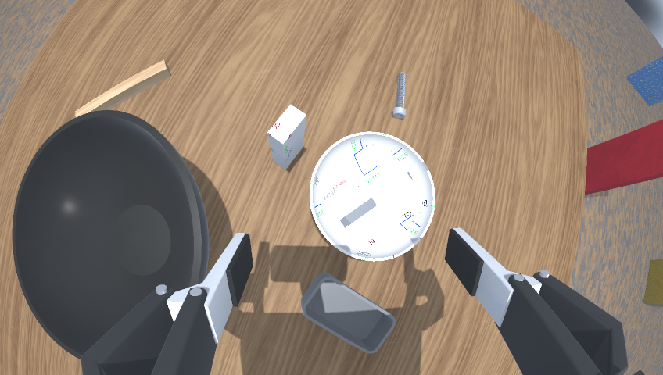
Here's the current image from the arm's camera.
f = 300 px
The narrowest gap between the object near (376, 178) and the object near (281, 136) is 2.0 cm.
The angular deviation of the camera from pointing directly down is 12 deg.
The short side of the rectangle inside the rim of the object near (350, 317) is 3.1 cm.
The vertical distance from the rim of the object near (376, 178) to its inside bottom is 2.7 cm.
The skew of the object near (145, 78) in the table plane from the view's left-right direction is 26 deg.
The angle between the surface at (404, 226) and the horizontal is 41 deg.
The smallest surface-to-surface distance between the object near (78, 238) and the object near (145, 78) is 6.9 cm.
